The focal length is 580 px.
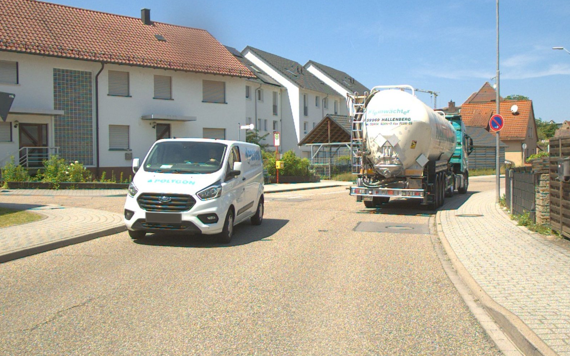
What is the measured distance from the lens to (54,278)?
747 centimetres

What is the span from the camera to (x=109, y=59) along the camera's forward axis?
3036 centimetres

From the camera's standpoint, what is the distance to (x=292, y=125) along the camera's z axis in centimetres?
5778

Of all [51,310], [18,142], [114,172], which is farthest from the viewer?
[114,172]

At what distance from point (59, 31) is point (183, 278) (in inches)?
1044

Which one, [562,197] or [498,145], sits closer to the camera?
[562,197]

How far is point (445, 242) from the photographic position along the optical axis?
1151 cm

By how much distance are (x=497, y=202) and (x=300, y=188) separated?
13076 millimetres

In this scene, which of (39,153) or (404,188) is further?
(39,153)

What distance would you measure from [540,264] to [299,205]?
12.4 m

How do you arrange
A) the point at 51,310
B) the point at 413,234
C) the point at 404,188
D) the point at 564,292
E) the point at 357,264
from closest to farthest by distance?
the point at 51,310 → the point at 564,292 → the point at 357,264 → the point at 413,234 → the point at 404,188

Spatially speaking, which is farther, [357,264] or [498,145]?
[498,145]

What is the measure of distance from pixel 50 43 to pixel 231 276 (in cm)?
2509

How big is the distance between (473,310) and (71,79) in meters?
27.5

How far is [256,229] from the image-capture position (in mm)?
13420

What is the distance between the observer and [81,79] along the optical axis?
3012 cm

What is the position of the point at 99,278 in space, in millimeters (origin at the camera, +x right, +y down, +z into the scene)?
(-2383, 1237, 7561)

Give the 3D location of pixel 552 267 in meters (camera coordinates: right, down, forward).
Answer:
(3.75, 1.19, 8.05)

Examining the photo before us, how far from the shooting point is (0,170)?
25.5m

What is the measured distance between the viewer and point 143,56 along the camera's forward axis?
32.3m

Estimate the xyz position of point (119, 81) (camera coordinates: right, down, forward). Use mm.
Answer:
(-8930, -4976, 31496)

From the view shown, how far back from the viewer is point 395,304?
6488 millimetres

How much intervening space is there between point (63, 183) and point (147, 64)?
841 centimetres
